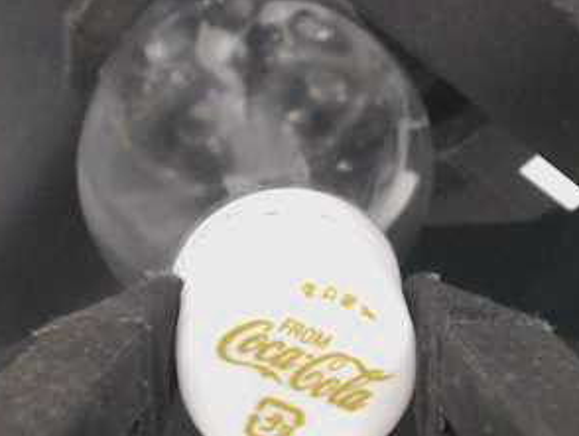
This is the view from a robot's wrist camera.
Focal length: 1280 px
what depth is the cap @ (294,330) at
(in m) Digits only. 0.149
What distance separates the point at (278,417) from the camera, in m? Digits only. 0.152
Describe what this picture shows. A clear plastic bottle with a white cap printed in gold is between two dark gripper fingers, against a dark background.
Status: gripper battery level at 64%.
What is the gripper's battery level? The gripper's battery level is 64%.
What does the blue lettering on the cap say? The lettering is gold, not blue; it includes "FROM Coca-Cola".
